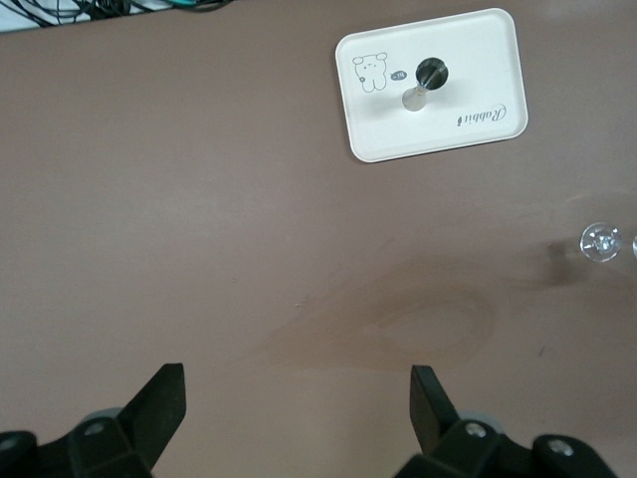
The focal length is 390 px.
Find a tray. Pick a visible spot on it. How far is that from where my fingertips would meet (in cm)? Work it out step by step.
Where the fingertips would meet: at (297, 389), depth ≈ 16.4 cm
Tray: at (468, 51), depth ≈ 66.1 cm
Ahead = object depth - fingertip depth = 66.1 - 16.4 = 49.7 cm
Right of the fingertips ≈ 26.4 cm
Down from the fingertips ≈ -39.4 cm
Distance = √(ahead² + right² + down²) = √(49.7² + 26.4² + (-39.4)²) = 68.7 cm
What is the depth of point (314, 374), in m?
0.699
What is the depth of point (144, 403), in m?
0.120
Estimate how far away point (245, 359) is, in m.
0.700
